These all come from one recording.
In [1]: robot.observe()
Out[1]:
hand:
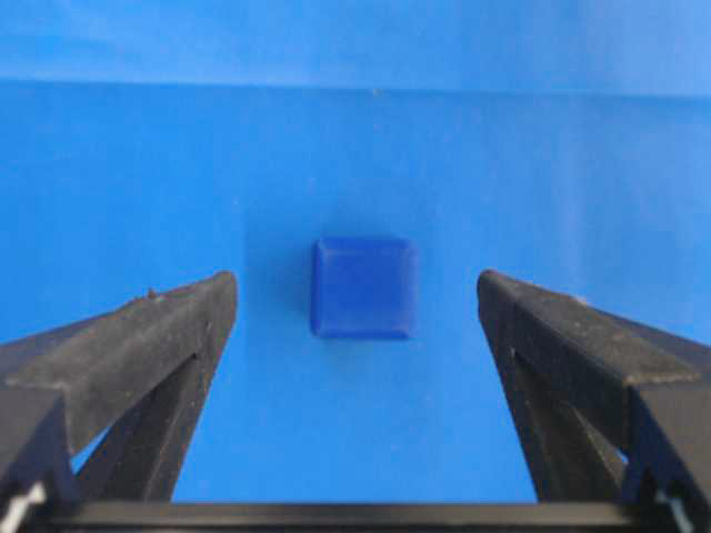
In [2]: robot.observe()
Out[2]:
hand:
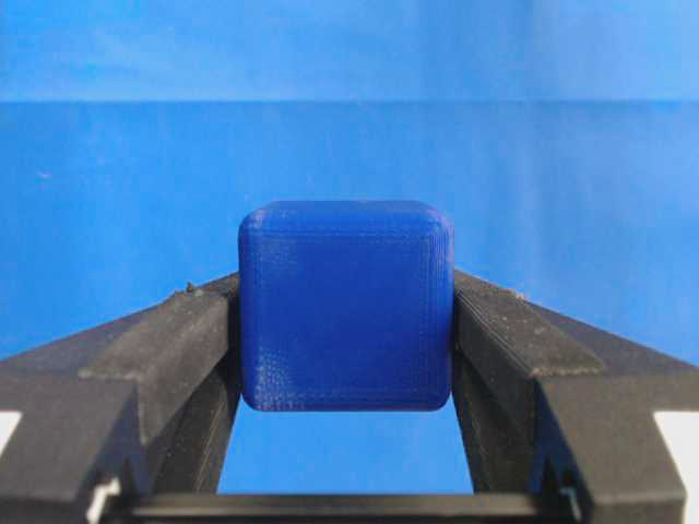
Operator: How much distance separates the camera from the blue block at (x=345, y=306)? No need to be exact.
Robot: 13 cm
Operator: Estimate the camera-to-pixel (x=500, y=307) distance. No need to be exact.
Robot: 13 cm
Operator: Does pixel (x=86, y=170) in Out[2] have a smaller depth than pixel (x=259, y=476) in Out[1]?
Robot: nope
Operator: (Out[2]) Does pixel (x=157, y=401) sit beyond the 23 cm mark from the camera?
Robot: nope
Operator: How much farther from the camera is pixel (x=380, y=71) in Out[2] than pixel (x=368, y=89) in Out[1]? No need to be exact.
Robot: 5 cm
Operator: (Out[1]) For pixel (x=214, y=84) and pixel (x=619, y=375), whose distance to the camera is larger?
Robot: pixel (x=214, y=84)
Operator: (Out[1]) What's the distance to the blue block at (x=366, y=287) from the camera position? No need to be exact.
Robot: 26 cm
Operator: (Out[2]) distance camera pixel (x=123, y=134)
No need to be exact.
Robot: 35 cm
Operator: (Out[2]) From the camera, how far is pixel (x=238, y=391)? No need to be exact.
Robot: 15 cm
